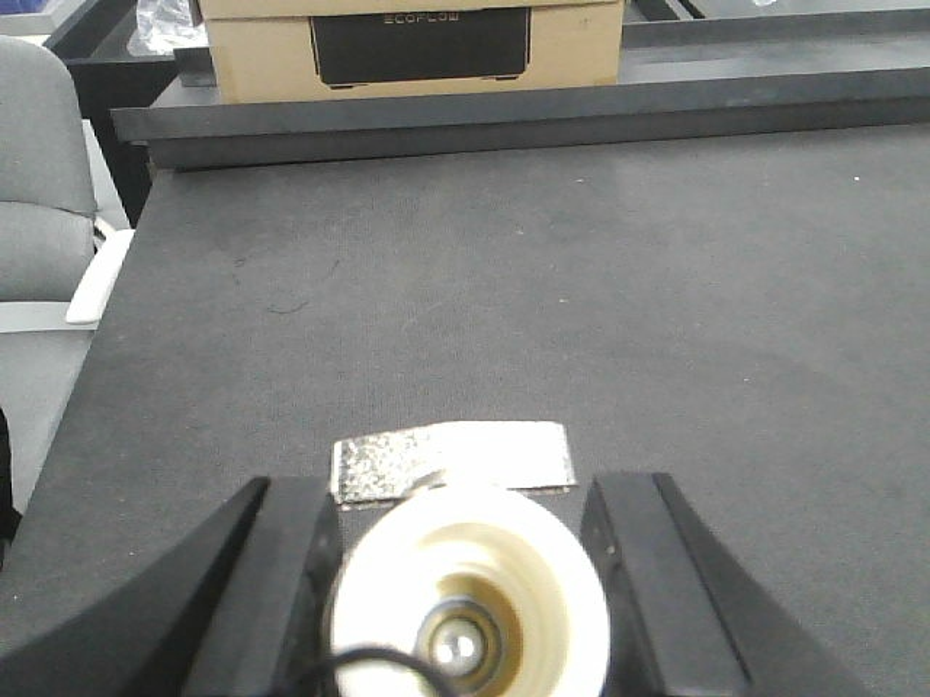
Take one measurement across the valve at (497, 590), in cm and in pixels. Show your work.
Physical span: about 3.5 cm
Edge pixels: (333, 590), (602, 590)
Apparent span = 602 - 333 = 269 px
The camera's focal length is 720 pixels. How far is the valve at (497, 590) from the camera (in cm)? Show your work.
Distance = focal length * physical span / apparent span = 720 * 3.5 / 269 = 9.4 cm
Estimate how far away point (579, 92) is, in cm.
85.7
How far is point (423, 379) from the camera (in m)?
0.611
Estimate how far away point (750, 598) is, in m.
0.085
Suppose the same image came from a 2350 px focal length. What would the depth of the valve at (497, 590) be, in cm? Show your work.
Distance = focal length * physical span / apparent span = 2350 * 3.5 / 269 = 30.6 cm
